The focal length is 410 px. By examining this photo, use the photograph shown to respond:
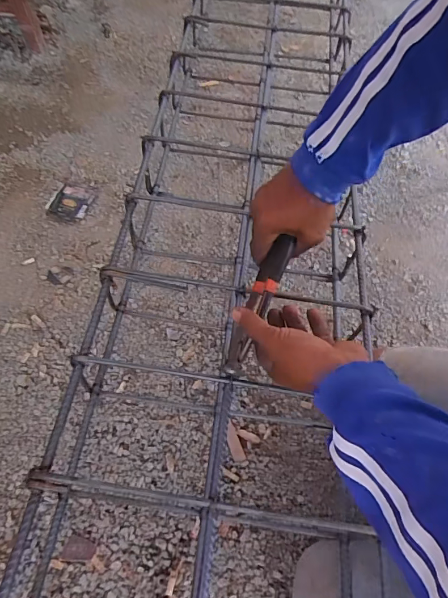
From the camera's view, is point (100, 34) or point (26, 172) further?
point (100, 34)

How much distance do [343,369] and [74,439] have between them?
1.689 feet

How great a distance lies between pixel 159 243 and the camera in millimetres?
888

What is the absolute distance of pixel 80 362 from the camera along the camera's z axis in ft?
1.454

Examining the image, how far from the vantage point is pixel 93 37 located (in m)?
1.237

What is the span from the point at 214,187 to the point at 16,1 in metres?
0.700

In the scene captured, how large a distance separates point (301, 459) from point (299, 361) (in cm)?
37.1

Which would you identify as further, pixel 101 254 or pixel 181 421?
pixel 101 254

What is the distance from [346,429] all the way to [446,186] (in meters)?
0.918

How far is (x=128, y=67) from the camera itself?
1.204 metres

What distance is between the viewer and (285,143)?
107.3cm

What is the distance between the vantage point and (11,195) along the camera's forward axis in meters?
0.937

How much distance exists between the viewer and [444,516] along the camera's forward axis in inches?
9.53

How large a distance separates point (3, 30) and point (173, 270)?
95.8 cm

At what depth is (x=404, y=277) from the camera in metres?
0.853

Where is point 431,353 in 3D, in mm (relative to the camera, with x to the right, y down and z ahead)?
(290, 77, 575)

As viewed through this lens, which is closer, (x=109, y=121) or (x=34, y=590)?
(x=34, y=590)

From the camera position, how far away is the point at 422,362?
558 millimetres

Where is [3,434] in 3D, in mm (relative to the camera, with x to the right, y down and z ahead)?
(-360, 222, 671)

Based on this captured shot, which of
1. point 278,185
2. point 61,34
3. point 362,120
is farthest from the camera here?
point 61,34

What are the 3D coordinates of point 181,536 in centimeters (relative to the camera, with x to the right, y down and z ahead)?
(-6.3, 34.7, 60.1)

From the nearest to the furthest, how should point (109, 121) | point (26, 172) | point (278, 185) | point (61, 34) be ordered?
point (278, 185) → point (26, 172) → point (109, 121) → point (61, 34)

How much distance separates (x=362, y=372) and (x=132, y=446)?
46.4cm
